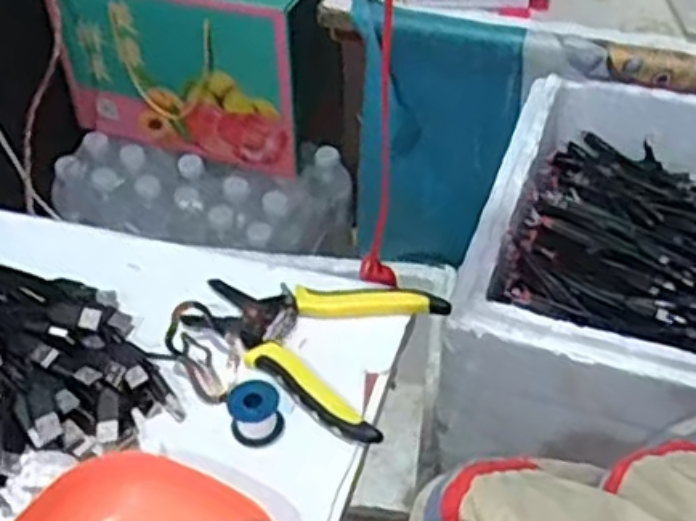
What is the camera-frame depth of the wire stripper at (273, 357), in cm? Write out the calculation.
Edges: (166, 344), (451, 306)
True span across the line of sight ~ 18.4 cm
Span in the image = sqrt((451 - 166)**2 + (344 - 306)**2) = 288 px
Focal length ~ 910 px
Depth = focal length * true span / span in the image = 910 * 18.4 / 288 = 58.1 cm
